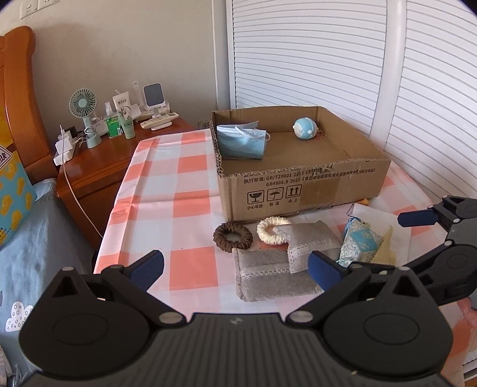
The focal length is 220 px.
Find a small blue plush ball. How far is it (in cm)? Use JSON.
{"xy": [303, 128], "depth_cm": 41.8}
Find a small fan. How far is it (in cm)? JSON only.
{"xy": [83, 104], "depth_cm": 56.6}
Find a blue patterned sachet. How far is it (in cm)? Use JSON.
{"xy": [361, 243], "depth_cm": 21.0}
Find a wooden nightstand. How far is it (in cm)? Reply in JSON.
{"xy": [98, 166], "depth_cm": 54.3}
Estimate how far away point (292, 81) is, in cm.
68.2
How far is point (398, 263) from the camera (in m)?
0.216
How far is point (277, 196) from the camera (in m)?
0.270
